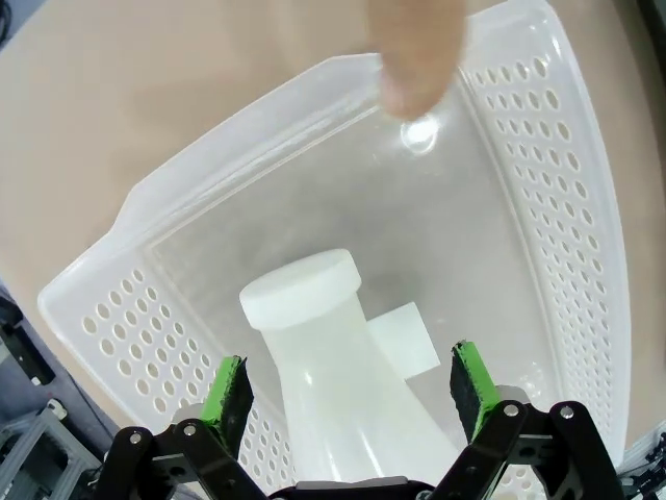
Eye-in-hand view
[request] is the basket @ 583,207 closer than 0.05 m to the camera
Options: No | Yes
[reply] No
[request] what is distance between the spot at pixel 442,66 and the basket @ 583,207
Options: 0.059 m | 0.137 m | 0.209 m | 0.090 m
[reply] 0.090 m
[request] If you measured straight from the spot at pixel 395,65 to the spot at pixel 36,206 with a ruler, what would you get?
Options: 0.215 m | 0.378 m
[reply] 0.215 m
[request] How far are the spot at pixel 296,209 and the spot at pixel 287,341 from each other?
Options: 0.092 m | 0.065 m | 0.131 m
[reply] 0.065 m
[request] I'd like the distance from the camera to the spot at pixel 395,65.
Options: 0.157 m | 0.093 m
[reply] 0.157 m
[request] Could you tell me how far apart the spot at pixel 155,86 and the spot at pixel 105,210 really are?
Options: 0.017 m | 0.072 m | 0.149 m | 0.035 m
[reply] 0.072 m
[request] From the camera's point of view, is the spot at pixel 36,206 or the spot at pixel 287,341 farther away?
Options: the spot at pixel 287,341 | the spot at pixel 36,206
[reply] the spot at pixel 36,206
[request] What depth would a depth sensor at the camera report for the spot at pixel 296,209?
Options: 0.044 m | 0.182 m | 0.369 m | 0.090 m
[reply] 0.182 m
